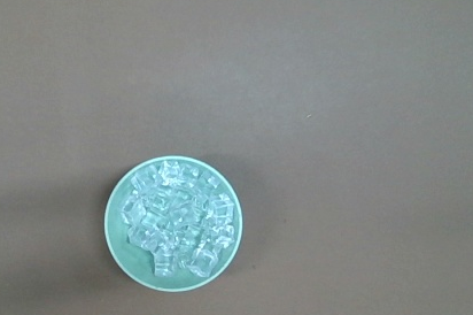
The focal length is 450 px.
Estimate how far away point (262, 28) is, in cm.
45.6
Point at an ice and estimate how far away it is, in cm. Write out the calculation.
Position in the image: (179, 217)
Endpoints: (122, 217), (232, 220)
Size in pixels = sqrt((232 - 122)^2 + (220 - 217)^2) = 110 px
Real size ≈ 10.9 cm
Distance from the camera = focal length * real size / size in pixels = 450 * 10.9 / 110 = 44.6 cm
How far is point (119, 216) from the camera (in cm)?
44.2
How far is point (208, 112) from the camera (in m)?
0.467
